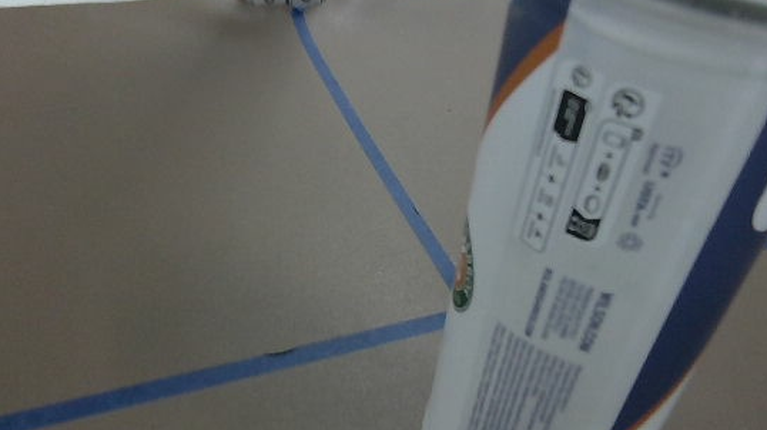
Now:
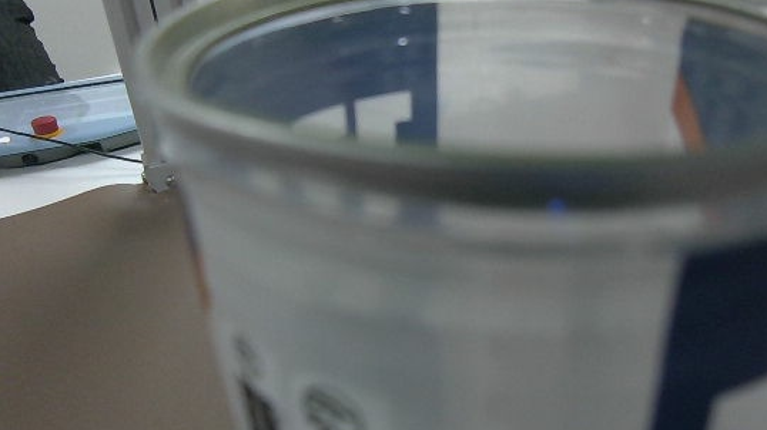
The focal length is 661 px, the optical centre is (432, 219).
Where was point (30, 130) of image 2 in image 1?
out of view
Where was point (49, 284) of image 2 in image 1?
[168, 62]
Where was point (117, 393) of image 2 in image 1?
[245, 152]
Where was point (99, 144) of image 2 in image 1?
out of view
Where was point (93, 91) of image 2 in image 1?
out of view
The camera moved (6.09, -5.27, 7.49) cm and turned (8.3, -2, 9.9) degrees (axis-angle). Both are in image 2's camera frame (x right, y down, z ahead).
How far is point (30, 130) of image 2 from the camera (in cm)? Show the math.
Same point in image 1: out of view, so can't triangulate
Depth ≈ 84.1 cm
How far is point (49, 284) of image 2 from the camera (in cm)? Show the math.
Same point in image 1: (168, 62)
Lens distortion: small
Without the rotation = (168, 62) rotated by (-8.3, 2, -9.9) degrees = (185, 205)
Shift in x = 185 - 49 = 136 px
Pixels from centre = 185 - 432 = -247 px
Depth = (focal length · move right - pixels from centre · move ahead) / shift = (661 · 6.09 - (-247) · 7.49) / 136 = (4025.49 - (-1850.03)) / 136 = 5875.52 / 136 = 43.2 cm
